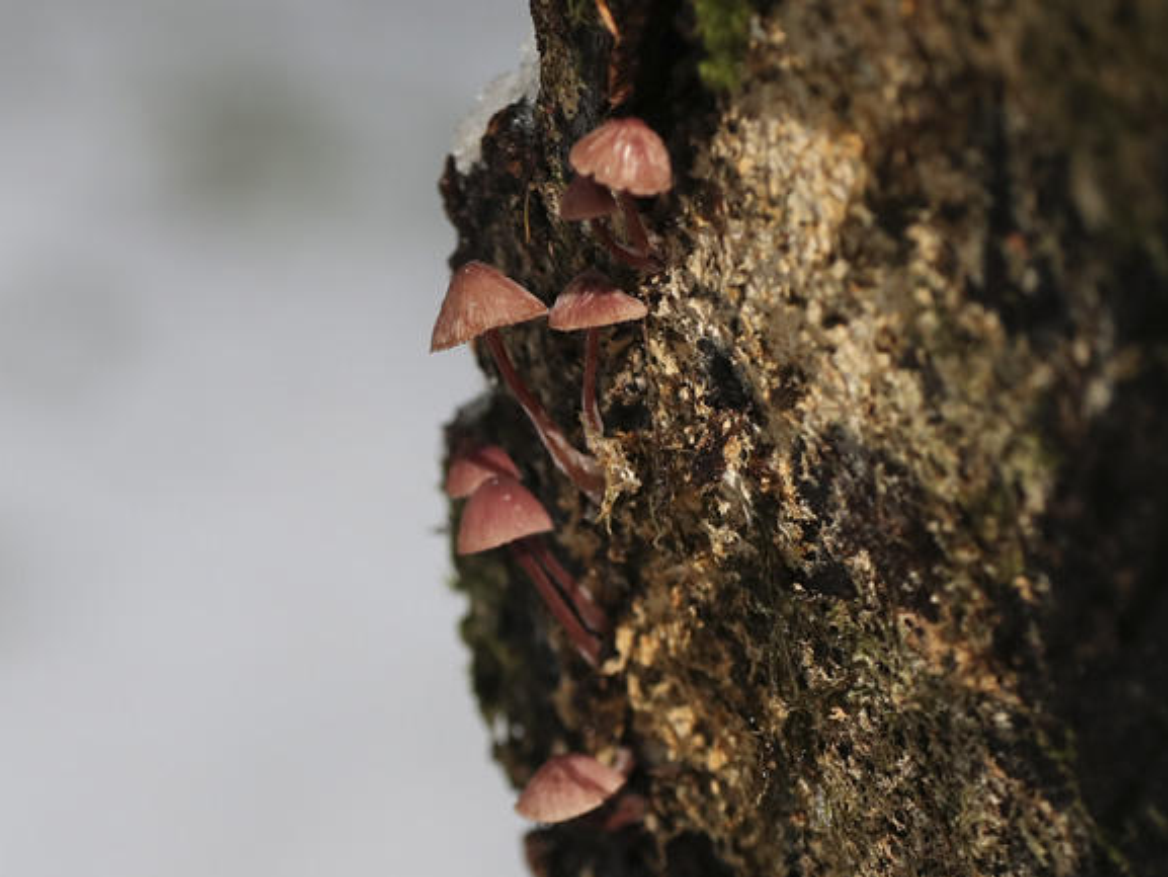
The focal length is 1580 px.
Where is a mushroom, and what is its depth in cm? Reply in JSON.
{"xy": [484, 319], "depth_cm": 24.7}
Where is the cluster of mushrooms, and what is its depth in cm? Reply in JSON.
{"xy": [494, 472], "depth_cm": 28.8}
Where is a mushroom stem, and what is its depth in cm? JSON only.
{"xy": [547, 428], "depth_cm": 27.4}
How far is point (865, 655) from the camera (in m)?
0.227
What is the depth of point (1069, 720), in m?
0.200
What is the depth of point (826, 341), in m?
0.215
